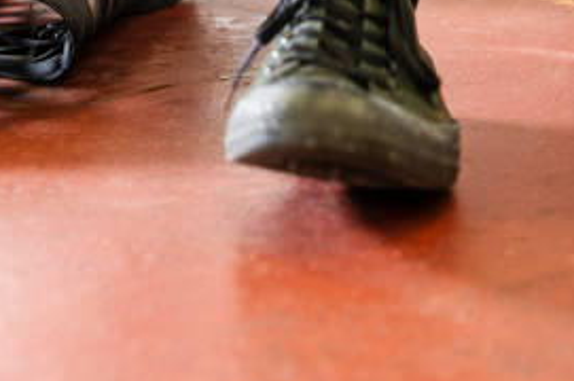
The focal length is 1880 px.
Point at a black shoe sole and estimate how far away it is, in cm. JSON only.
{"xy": [342, 136], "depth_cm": 90.2}
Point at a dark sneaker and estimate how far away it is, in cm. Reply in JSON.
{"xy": [344, 81], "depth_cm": 92.0}
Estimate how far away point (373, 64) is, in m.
0.948
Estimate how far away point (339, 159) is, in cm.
90.6
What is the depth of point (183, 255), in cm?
90.6
